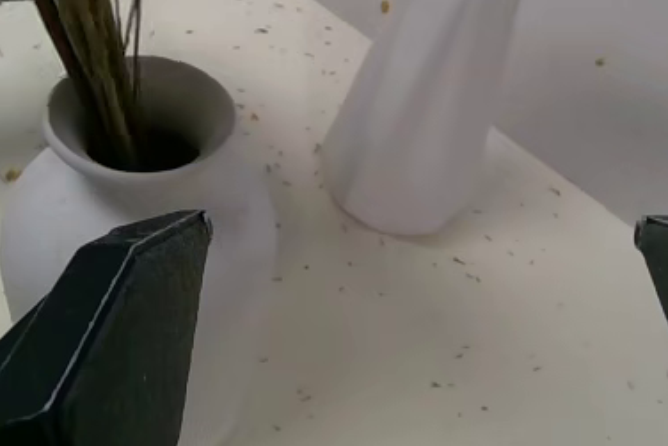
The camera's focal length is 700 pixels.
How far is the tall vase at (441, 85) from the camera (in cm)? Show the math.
Actual span ≈ 5.9 cm
Endpoints: (370, 51), (493, 111)
Span in pixels = √((493 - 370)² + (111 - 51)²) = 137 px
Depth = focal length · actual span / span in pixels = 700 · 5.9 / 137 = 30.1 cm
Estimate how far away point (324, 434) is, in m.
0.257
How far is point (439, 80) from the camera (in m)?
0.286
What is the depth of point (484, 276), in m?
0.333
